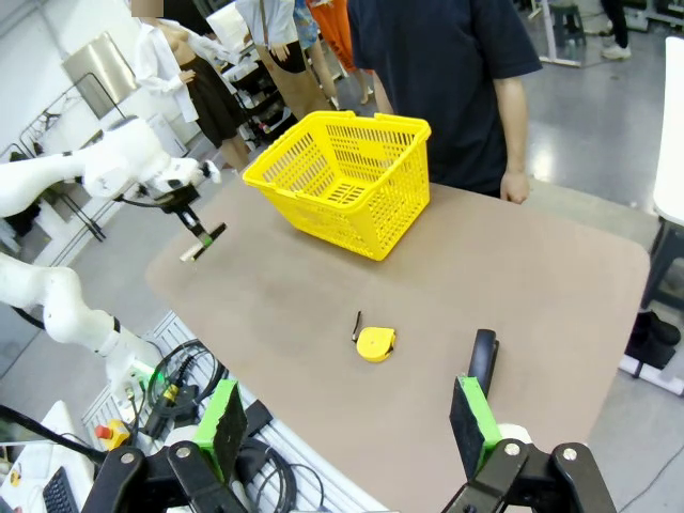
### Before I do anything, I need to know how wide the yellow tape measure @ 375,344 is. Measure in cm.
Somewhere near 6.4 cm.

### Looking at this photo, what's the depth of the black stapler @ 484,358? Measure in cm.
Looks like 51.3 cm.

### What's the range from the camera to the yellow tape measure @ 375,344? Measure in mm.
630 mm or so.

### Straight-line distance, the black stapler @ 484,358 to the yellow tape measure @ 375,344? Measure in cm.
That's roughly 18.7 cm.

